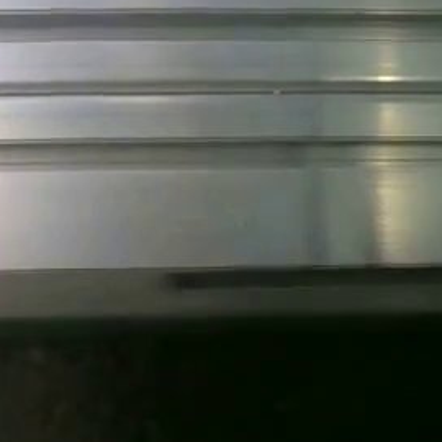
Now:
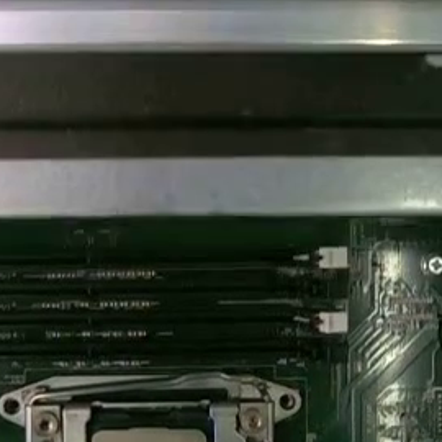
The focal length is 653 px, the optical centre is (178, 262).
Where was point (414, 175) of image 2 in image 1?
out of view
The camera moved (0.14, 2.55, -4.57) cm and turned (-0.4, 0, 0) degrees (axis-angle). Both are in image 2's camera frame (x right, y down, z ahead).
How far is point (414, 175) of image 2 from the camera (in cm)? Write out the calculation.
Match in image 1: out of view, so can't triangulate
Depth by eye ≈ 7.4 cm
